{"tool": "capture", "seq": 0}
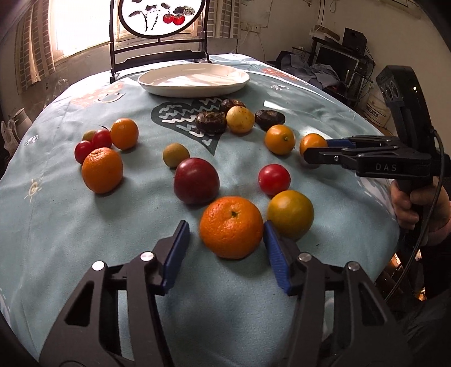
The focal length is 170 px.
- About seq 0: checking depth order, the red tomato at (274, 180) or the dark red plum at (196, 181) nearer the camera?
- the dark red plum
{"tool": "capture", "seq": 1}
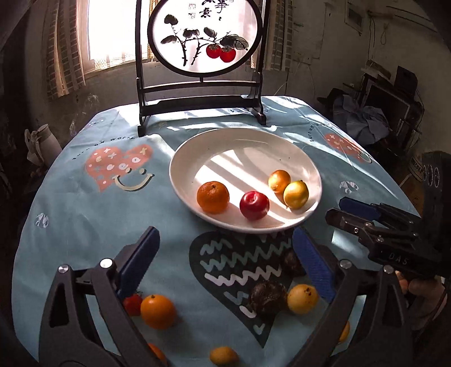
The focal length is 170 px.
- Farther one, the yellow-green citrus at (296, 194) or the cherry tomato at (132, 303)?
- the yellow-green citrus
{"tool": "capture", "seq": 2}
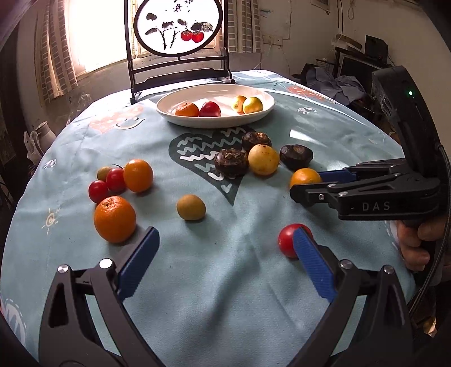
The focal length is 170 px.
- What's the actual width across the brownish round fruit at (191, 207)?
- 2.8 cm
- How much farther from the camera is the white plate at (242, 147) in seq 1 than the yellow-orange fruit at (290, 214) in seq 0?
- 25.3 cm
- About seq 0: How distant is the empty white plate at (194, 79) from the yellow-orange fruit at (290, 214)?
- 40.3 cm
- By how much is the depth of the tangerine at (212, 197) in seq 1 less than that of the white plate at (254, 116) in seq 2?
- 5.0 cm
